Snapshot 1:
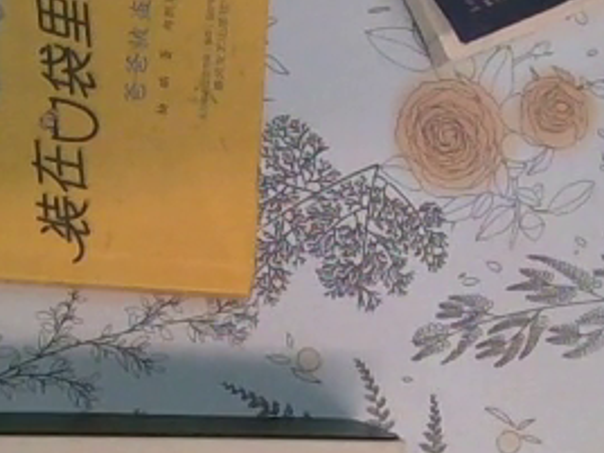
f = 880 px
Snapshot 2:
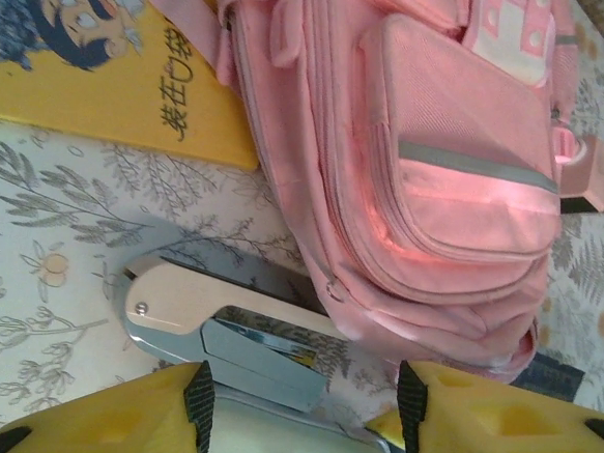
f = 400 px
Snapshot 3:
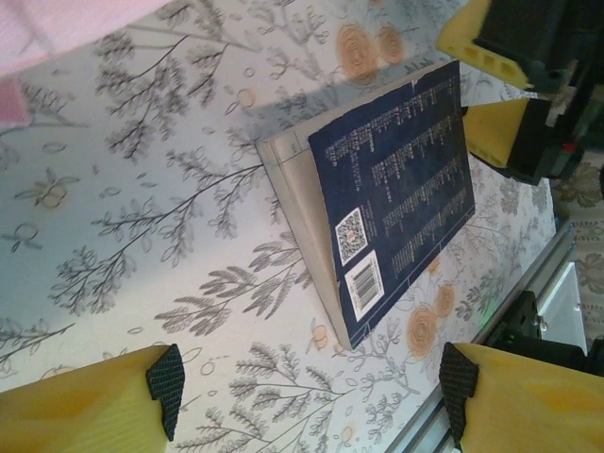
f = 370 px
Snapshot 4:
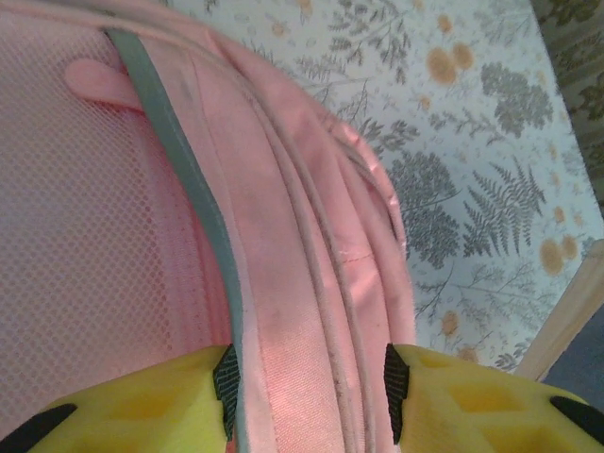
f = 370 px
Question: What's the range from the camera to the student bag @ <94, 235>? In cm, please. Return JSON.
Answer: {"answer_cm": 11.0}

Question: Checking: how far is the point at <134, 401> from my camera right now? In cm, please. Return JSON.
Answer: {"answer_cm": 6.8}

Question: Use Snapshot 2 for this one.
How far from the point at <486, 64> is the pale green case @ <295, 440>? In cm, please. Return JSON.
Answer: {"answer_cm": 29.7}

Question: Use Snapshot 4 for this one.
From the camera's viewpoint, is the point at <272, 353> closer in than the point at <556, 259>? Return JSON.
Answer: {"answer": true}

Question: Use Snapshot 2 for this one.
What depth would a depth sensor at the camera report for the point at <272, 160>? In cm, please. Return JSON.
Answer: {"answer_cm": 22.9}

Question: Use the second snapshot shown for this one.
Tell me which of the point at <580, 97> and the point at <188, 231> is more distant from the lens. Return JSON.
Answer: {"answer": "point at <580, 97>"}

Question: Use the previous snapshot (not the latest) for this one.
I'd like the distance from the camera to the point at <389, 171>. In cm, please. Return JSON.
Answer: {"answer_cm": 22.6}

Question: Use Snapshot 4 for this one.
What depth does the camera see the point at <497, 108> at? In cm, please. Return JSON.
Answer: {"answer_cm": 40.4}

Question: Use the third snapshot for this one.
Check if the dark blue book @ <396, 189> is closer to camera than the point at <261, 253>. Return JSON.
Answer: {"answer": false}

